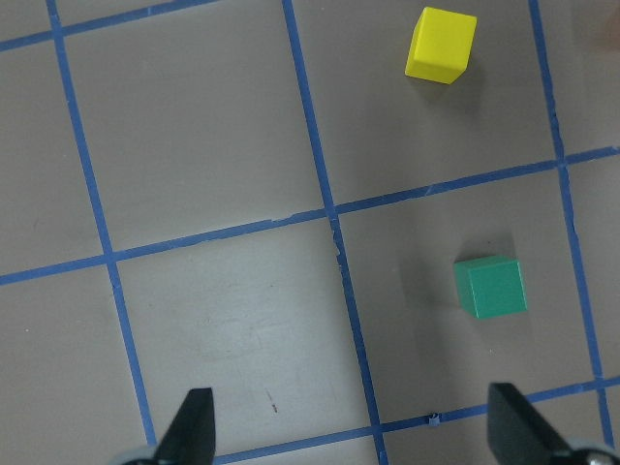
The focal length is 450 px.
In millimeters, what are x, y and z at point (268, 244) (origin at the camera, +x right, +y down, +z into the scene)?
(-46, 11, 471)

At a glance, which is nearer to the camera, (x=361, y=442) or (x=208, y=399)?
(x=208, y=399)

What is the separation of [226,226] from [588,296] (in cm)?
38.6

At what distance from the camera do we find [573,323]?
47.0 cm

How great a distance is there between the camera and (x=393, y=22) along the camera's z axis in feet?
1.50

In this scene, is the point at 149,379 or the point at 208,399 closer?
the point at 208,399

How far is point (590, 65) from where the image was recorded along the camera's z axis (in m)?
0.46

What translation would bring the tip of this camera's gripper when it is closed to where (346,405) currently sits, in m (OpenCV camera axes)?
(0.023, 0.125, 0.318)

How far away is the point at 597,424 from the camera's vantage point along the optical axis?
47.4cm

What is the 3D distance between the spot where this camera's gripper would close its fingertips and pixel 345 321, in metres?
0.32

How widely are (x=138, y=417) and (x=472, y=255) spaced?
0.40 metres

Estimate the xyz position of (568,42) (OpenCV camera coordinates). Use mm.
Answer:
(260, -195, 454)

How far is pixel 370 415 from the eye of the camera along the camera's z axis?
479mm

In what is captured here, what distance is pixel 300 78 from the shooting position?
461 millimetres

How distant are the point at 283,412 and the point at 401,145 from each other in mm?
307

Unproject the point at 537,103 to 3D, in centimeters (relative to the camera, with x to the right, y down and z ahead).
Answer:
(22.9, -13.4, 45.8)

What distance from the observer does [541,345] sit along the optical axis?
0.47 meters

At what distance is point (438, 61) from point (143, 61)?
0.29 m

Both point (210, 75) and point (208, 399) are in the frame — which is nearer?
point (208, 399)

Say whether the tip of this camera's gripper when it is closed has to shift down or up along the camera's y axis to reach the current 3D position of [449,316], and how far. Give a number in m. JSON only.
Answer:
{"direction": "down", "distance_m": 0.029}

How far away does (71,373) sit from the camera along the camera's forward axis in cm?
48.2

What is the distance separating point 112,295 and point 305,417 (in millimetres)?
242

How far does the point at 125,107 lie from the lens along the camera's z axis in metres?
0.47

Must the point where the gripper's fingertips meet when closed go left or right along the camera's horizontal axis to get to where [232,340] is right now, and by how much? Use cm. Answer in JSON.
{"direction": "left", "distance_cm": 9.7}

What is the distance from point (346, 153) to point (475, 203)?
0.14 meters
